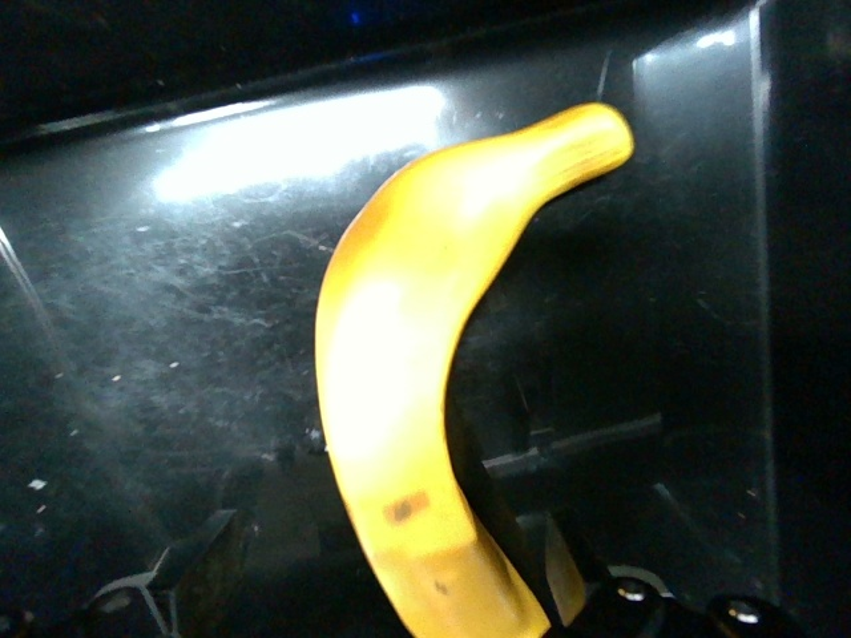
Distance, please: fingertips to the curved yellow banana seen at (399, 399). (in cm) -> 5.7 cm
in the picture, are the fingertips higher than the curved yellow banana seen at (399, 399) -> no
